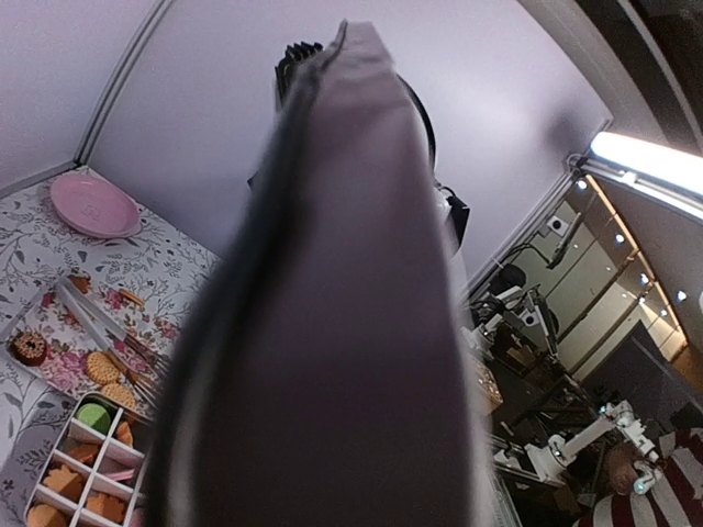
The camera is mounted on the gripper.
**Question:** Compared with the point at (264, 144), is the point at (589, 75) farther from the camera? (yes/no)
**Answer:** Yes

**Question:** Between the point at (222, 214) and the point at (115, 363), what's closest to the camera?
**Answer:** For the point at (222, 214) versus the point at (115, 363), closer to the camera is the point at (115, 363).

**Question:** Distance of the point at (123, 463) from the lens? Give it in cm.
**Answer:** Seen from the camera, the point at (123, 463) lies at a depth of 30.4 centimetres.

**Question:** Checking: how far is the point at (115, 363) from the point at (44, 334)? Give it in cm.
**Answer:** The point at (44, 334) lies at a distance from the point at (115, 363) of about 10.8 centimetres.

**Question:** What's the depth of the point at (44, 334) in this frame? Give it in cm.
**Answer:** Relative to the camera, the point at (44, 334) sits at a depth of 37.0 centimetres.

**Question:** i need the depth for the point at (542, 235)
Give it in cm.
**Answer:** In camera coordinates, the point at (542, 235) has a depth of 92.4 centimetres.

